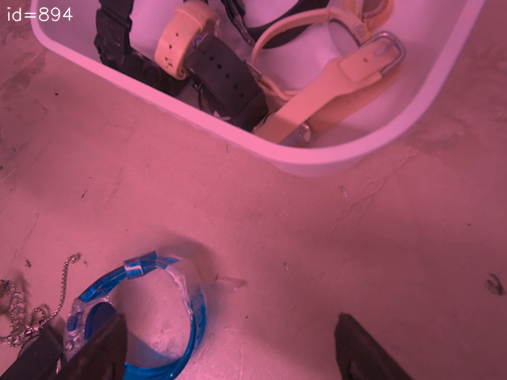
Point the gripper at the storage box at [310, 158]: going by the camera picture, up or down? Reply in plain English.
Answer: Up, as the camera sees it.
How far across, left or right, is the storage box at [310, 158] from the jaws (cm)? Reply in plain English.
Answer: For the storage box at [310, 158]: 2.9 centimeters right.
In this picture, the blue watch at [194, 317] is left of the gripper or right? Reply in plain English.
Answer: Confirmed: left.
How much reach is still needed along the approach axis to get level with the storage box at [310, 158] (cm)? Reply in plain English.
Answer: Something like 3.5 centimeters.
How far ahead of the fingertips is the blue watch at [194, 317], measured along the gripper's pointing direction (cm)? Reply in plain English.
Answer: About 3.9 centimeters, forward only.
